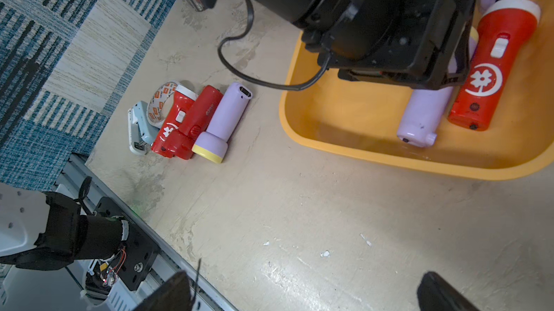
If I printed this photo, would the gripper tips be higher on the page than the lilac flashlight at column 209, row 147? no
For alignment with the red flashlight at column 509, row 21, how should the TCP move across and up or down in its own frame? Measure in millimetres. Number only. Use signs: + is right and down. (+200, -94)
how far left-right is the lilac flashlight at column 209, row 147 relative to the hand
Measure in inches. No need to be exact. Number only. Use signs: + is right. -6
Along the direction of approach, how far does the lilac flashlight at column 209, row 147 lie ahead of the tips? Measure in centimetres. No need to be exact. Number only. 26
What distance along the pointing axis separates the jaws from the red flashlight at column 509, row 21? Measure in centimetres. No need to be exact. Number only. 20
